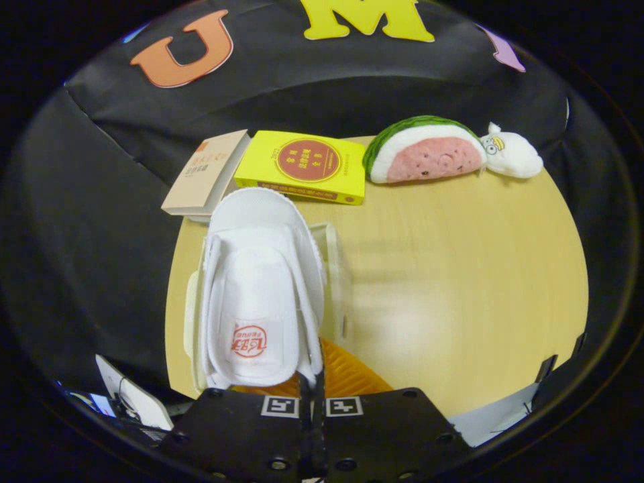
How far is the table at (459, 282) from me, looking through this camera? around 328 millimeters
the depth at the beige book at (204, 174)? around 428 millimeters
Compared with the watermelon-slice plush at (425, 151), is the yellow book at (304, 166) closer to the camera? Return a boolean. false
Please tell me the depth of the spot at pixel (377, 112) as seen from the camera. around 507 millimeters
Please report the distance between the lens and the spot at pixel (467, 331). around 280 millimeters
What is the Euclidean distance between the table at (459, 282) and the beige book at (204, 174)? around 593 millimeters
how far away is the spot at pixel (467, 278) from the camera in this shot around 327 millimeters
